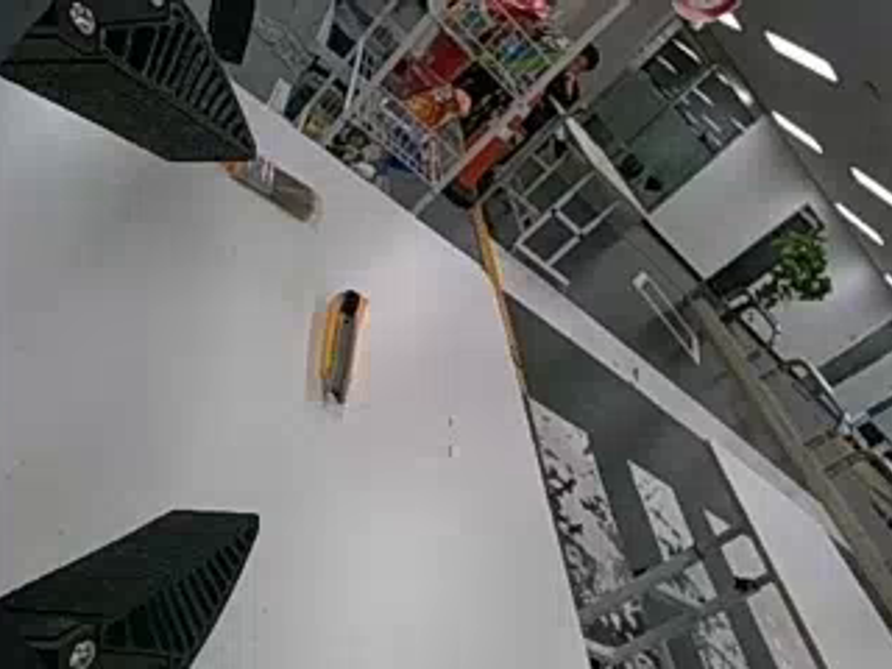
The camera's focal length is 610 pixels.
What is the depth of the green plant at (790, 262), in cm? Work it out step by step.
Physical span: about 74.0 cm
Edges: (787, 235), (795, 299)
Apparent span = sqrt((795 - 787)^2 + (299 - 235)^2) = 64 px
Depth = focal length * physical span / apparent span = 610 * 74.0 / 64 = 705.3 cm
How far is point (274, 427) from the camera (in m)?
0.431
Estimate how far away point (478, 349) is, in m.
0.750
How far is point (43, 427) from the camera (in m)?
0.313
